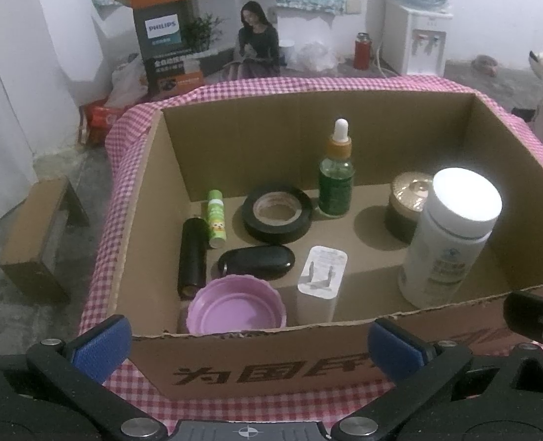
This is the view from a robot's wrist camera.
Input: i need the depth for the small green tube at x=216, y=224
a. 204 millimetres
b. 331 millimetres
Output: b
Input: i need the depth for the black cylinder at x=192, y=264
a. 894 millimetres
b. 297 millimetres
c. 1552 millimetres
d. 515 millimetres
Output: b
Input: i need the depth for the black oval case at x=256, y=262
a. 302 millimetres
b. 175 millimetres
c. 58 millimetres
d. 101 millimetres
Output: a
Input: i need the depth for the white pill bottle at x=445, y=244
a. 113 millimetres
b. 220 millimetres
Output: b
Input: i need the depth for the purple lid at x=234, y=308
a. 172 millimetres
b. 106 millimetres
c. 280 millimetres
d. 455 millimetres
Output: c
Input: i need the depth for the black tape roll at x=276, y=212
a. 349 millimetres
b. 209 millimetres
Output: a
